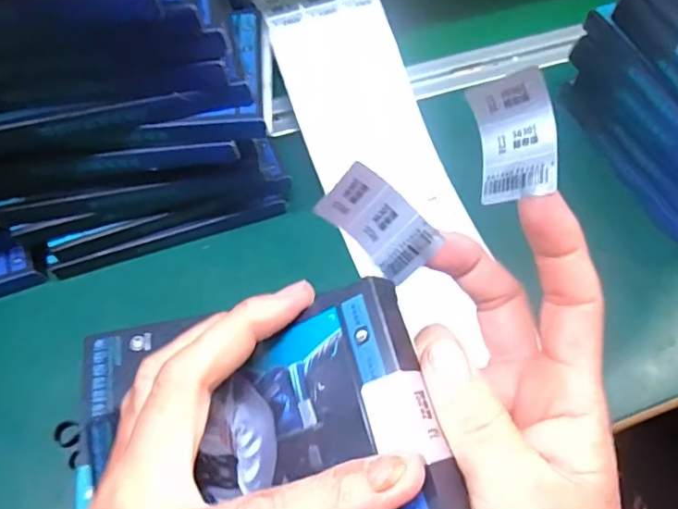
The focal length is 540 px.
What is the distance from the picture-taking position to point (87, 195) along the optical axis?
0.347 m

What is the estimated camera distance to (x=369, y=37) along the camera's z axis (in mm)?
431

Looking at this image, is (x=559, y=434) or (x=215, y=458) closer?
(x=559, y=434)

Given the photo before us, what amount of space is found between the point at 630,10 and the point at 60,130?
0.365 metres

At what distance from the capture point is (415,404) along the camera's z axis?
0.171 metres

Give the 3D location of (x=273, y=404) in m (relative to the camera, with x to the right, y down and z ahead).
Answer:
(-0.023, 0.054, 0.197)

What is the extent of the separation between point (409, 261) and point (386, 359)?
42 mm

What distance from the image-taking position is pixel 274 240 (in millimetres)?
413

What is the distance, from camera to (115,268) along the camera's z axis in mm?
397

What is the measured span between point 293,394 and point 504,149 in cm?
11.5

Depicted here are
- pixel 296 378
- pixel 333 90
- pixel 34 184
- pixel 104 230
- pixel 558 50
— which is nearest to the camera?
pixel 296 378

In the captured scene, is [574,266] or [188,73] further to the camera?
[188,73]

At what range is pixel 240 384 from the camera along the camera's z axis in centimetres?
20.8

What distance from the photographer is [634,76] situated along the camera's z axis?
37.1 cm

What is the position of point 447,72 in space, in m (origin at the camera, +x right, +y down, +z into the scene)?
(0.098, -0.163, 0.481)

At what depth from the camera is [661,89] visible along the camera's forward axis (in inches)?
13.94

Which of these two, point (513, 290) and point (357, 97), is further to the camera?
point (357, 97)

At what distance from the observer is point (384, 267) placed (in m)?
0.205

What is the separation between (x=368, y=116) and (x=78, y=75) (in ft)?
0.713

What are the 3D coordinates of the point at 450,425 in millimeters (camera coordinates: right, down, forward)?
(36, 54, 171)

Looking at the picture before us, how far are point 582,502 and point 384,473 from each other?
62 millimetres

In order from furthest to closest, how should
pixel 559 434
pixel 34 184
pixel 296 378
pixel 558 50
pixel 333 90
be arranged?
pixel 558 50, pixel 333 90, pixel 34 184, pixel 296 378, pixel 559 434

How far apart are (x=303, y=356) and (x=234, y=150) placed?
0.175m
